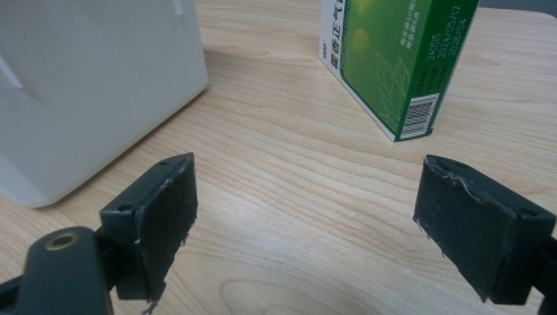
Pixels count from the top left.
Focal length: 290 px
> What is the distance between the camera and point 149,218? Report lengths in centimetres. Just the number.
6.5
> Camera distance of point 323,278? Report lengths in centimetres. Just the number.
12.4
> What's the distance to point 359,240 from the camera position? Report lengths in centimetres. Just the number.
13.7
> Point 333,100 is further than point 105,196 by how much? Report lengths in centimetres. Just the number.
6.6
